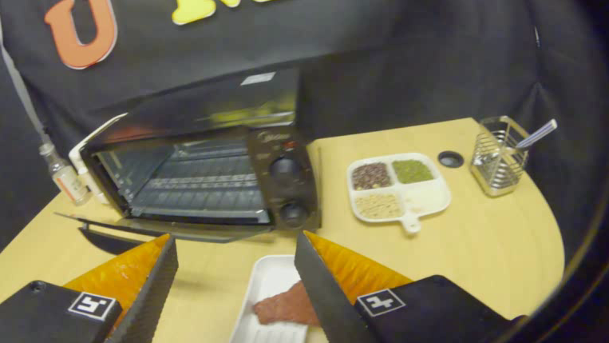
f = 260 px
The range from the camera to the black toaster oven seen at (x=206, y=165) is 0.491 metres.
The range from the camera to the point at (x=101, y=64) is 0.515 metres.
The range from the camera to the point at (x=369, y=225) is 0.370 metres.
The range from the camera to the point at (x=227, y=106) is 0.307 metres.
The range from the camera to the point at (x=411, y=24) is 0.498 metres.
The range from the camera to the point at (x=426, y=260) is 0.302 metres.
